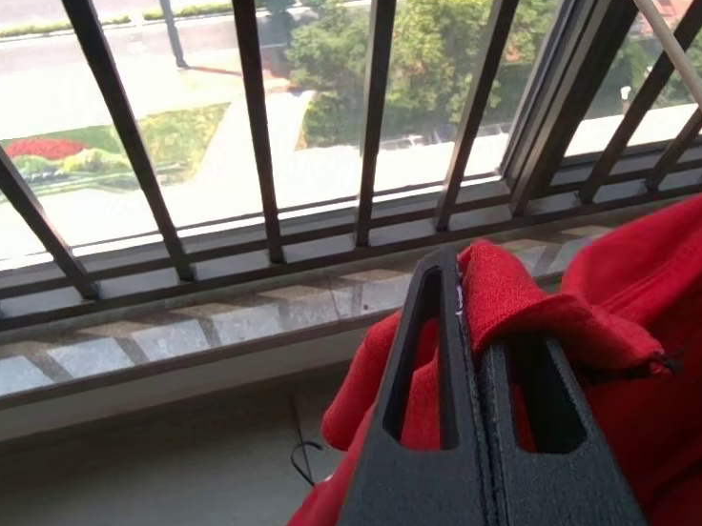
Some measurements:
[request] For this image, is point (419, 227) less than 2.2 m away from the camera? Answer yes or no.
[reply] yes
[request] Between point (419, 227) and point (626, 207), what's the distance?
[reply] 0.39 m
[request] Estimate the distance from the camera to point (221, 434).
[reply] 1.17 m
